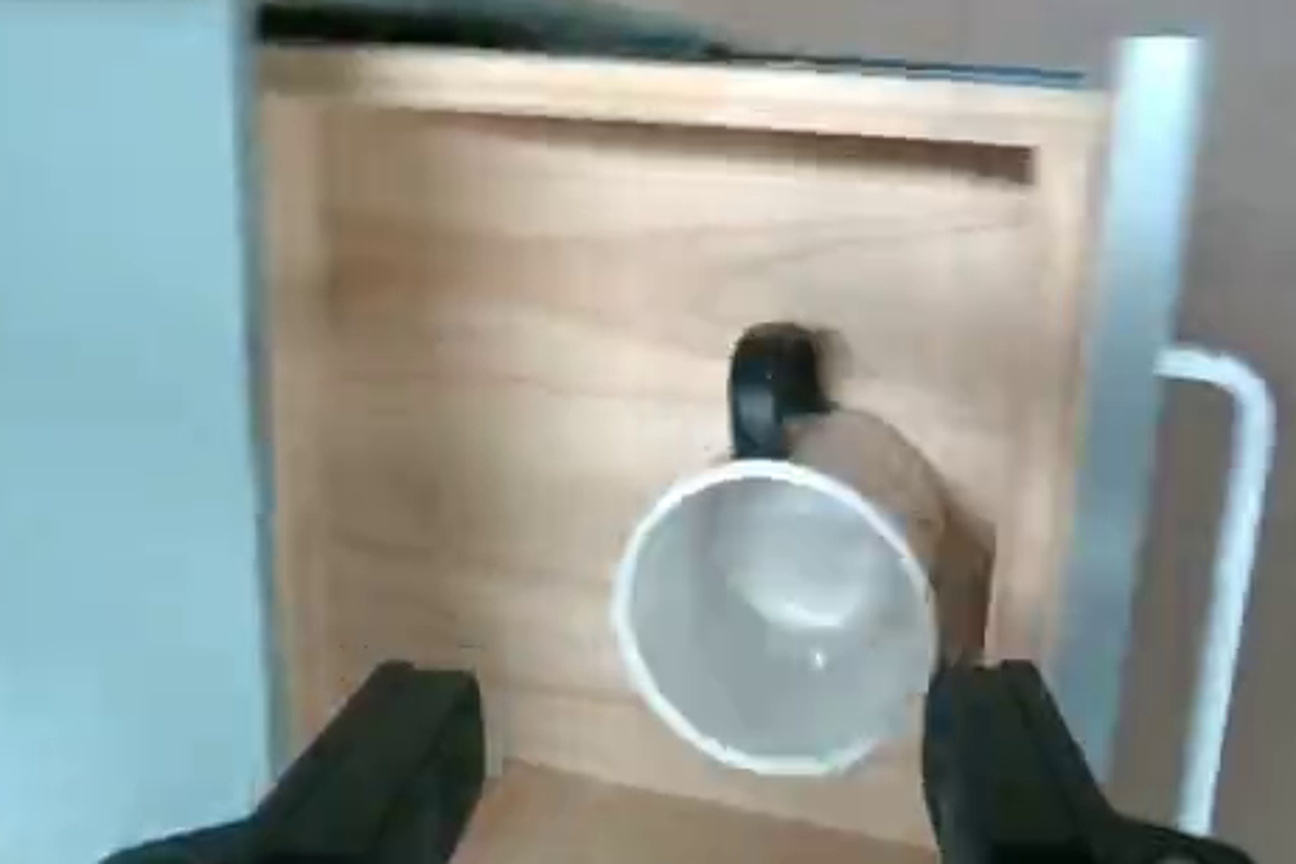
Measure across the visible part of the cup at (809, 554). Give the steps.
True span ~ 11.6 cm
Edges: (701, 747), (883, 425)
Span in pixels = sqrt((883 - 701)**2 + (747 - 425)**2) = 370 px
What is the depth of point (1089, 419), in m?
0.233
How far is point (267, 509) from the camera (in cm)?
27.4
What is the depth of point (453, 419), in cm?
41.7
